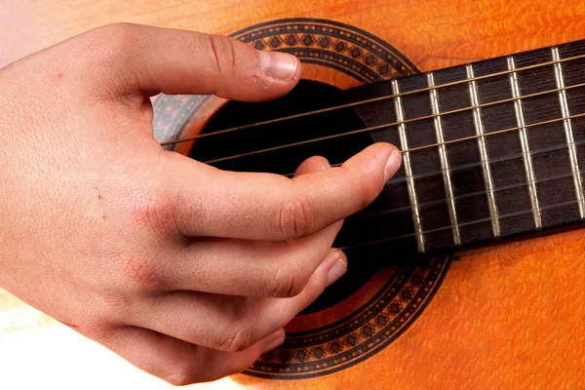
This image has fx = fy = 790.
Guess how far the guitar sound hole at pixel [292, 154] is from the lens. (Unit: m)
The guitar sound hole at pixel [292, 154] has a depth from the camera of 0.280 m.
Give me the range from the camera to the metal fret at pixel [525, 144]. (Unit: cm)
The camera sees the metal fret at pixel [525, 144] at a depth of 27.2 cm.
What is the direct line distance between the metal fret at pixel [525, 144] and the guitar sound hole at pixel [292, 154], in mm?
The Euclidean distance from the metal fret at pixel [525, 144] to the guitar sound hole at pixel [292, 154] measures 80 mm.
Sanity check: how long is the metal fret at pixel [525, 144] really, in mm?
Lengthwise, the metal fret at pixel [525, 144] comes in at around 60 mm.
